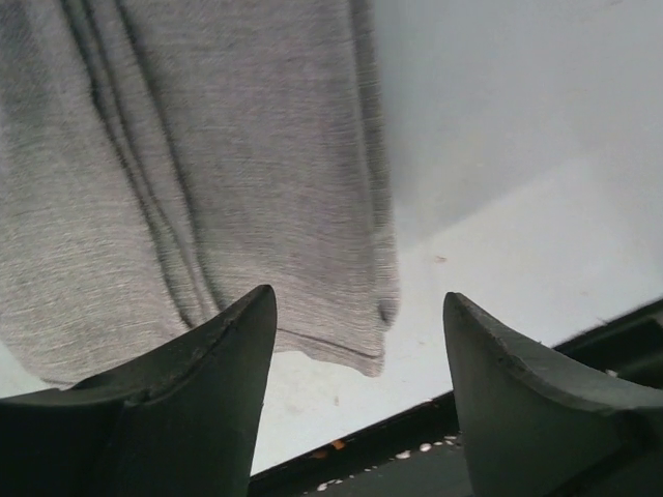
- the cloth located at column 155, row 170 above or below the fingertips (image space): above
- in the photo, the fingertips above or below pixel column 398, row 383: above
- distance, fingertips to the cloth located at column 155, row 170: 84 mm
